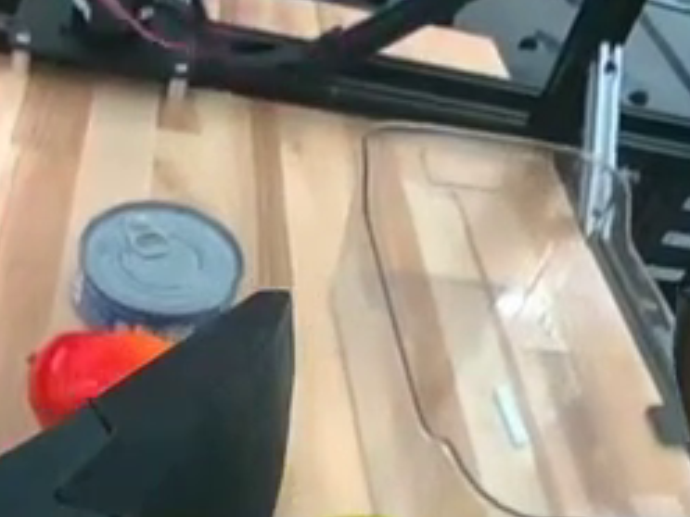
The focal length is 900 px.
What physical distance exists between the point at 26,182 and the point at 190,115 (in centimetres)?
13.6

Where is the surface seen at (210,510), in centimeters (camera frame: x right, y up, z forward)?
(-1.1, -2.0, 7.7)

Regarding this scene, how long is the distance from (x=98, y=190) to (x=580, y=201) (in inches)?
14.03

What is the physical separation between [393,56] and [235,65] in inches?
5.93

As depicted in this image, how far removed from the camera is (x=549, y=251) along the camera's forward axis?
2.107 ft

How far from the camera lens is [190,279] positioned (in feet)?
1.578

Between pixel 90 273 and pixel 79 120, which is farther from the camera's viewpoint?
pixel 79 120

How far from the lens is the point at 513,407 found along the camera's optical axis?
52.0 cm

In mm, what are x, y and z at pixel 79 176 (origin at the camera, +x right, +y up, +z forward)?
(-162, 52, 565)

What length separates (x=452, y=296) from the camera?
0.577 m

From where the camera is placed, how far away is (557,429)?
517mm

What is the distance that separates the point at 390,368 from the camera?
1.698 ft

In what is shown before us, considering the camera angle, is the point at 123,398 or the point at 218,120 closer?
the point at 123,398

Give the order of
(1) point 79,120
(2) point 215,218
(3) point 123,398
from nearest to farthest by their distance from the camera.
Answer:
(3) point 123,398, (2) point 215,218, (1) point 79,120

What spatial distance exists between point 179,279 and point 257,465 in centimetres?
39.6

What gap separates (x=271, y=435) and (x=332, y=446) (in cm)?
38.1

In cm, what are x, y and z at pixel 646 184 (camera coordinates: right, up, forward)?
(27.0, 6.6, 78.4)

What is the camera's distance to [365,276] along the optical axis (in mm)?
568

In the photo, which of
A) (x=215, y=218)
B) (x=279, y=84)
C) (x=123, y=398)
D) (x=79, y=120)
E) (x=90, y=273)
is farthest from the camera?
(x=279, y=84)

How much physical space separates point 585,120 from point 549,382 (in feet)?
0.839

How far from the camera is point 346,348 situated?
1.703 ft

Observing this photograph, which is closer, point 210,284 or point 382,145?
point 210,284

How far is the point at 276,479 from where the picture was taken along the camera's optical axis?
0.100 m
